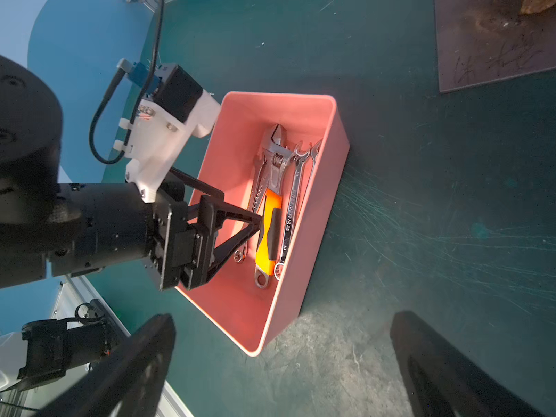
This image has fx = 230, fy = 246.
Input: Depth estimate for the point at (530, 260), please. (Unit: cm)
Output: about 19.1 cm
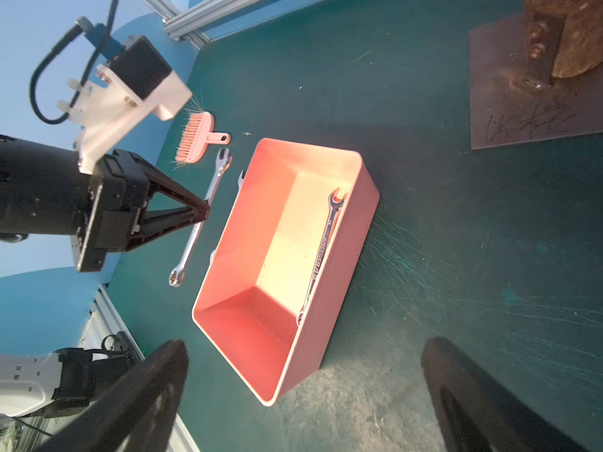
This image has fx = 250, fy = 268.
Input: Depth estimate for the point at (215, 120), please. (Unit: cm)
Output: about 57.4 cm
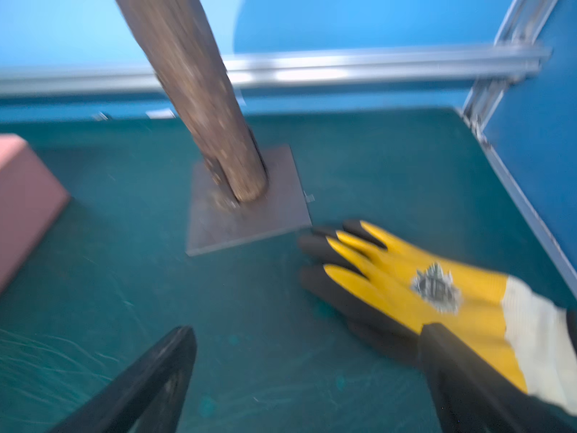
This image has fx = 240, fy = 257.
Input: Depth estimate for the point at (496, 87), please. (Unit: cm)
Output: about 37.8 cm
